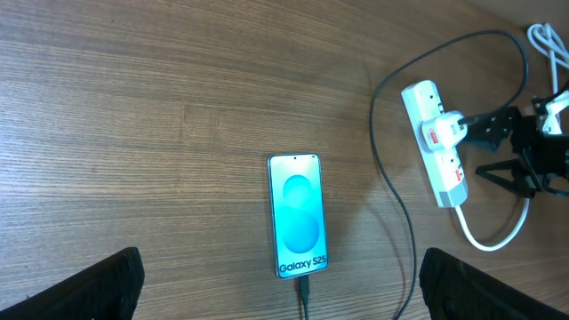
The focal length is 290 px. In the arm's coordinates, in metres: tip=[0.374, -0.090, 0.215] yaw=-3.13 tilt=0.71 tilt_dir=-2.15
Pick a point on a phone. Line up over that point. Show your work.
Phone: pixel (295, 177)
Going straight down, the gripper lands at: (190, 214)
Error right in the picture ≈ 0.121 m
Error up in the picture ≈ 0.042 m
Picture right, in the arm's axes = (cos(yaw), sin(yaw)) = (cos(-3.13), sin(-3.13)) = (-1.000, -0.012)
Picture up, in the arm's axes = (-sin(yaw), cos(yaw)) = (0.012, -1.000)
Move = error right × picture right + error up × picture up = 0.121 × (-1.000, -0.012) + 0.042 × (0.012, -1.000) = (-0.120, -0.043) m
Target = tip + move = (0.374, -0.090) + (-0.120, -0.043) = (0.254, -0.133) m
Distance to move = √((-0.120)² + (-0.043)²) = 0.127 m
Already lined up (within 0.02 m)? 0.127 ≥ 0.02, so no
